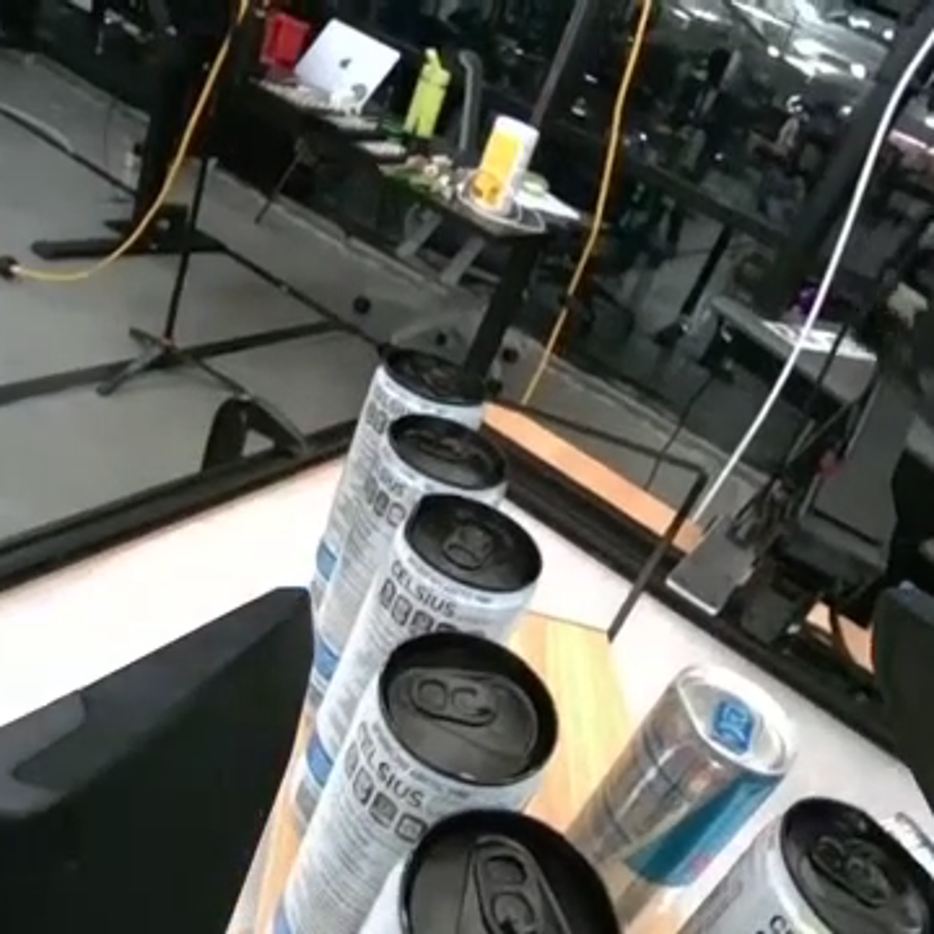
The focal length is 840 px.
Question: In a NumPy image array indexed as img[row, col] with row 0 at the top, is the row index of the can at (447, 748) smaller than that of the silver canned beverage at (419, 385)?
Answer: no

Question: Which statement about distance from the camera is true: the silver canned beverage at (419, 385) is nearer or the can at (447, 748) is nearer?
Answer: the can is nearer

